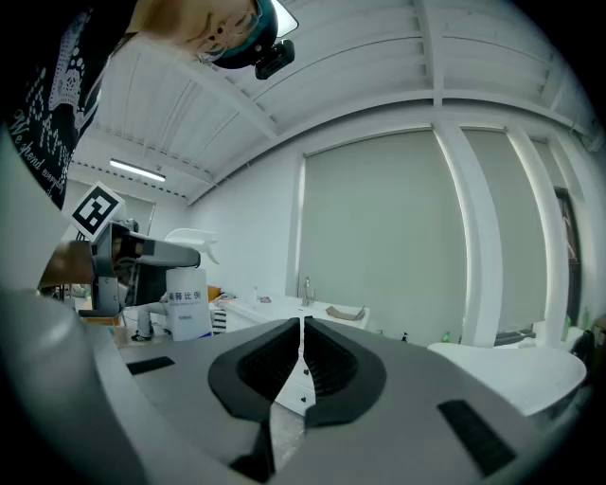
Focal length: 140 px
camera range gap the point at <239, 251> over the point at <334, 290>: 0.6 meters
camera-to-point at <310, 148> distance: 1.6 meters
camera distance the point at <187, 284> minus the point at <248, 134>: -1.5 meters
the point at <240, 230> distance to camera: 1.9 meters
